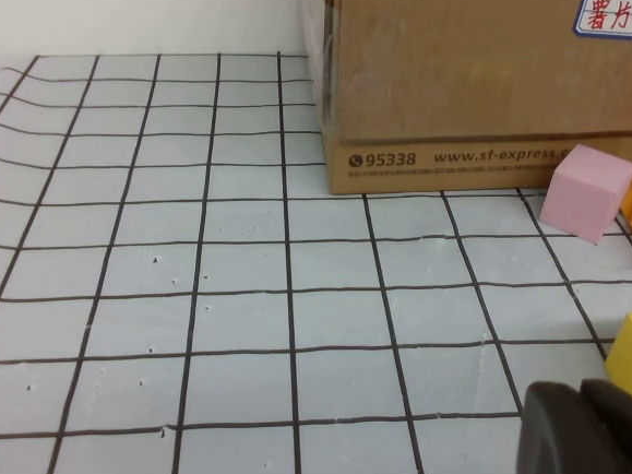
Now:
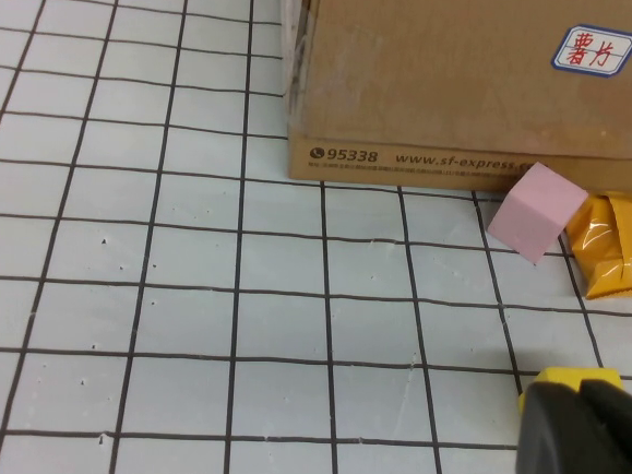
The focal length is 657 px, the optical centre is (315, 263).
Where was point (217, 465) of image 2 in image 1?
[287, 449]
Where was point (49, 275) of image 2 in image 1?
[103, 293]
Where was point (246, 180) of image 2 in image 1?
[288, 200]
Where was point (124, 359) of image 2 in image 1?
[182, 359]
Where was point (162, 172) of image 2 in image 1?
[207, 200]
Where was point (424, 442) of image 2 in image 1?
[508, 413]
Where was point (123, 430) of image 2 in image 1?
[186, 423]
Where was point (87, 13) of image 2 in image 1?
[129, 89]
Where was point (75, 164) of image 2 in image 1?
[124, 202]
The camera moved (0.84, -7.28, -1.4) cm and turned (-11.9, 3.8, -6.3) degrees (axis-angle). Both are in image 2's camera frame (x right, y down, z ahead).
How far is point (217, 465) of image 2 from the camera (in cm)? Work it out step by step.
Same point in image 1: (287, 449)
Lens distortion: small
With the camera's turn undone = (287, 449) rotated by (11.9, -3.8, 6.3) degrees = (233, 302)
Parallax in y = 302 - 465 = -163 px
Pixels from centre = 302 - 263 = 39 px
Depth = (focal length · move down - pixels from centre · move ahead) / parallax = (657 · (-7.28) - 39 · (-1.4)) / (-163) = (-4782.96 - (-54.6)) / (-163) = -4728.36 / (-163) = 29.0 cm
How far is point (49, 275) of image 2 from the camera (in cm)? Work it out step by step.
Same point in image 1: (103, 293)
Lens distortion: small
With the camera's turn undone = (103, 293) rotated by (11.9, -3.8, 6.3) degrees = (55, 128)
Parallax in y = 128 - 275 = -147 px
Pixels from centre = 128 - 263 = -135 px
Depth = (focal length · move down - pixels from centre · move ahead) / parallax = (657 · (-7.28) - (-135) · (-1.4)) / (-147) = (-4782.96 - 189) / (-147) = -4971.96 / (-147) = 33.8 cm
